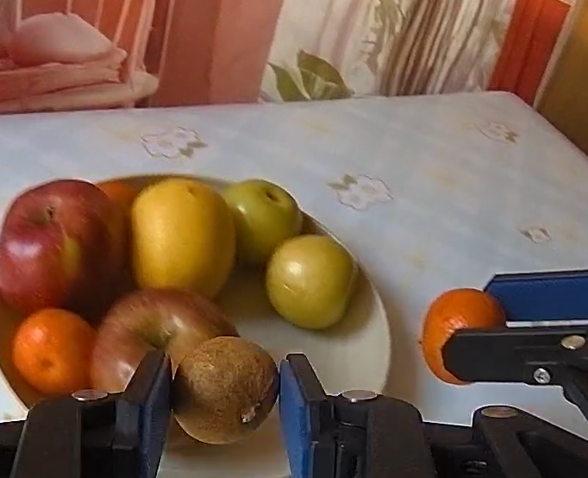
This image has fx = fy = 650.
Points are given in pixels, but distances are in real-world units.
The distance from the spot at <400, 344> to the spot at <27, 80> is 15 inches.
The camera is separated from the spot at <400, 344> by 14 inches.
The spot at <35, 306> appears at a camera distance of 11 inches.
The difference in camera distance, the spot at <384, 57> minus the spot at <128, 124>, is 9 inches.
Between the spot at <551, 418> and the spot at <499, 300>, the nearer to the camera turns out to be the spot at <499, 300>.
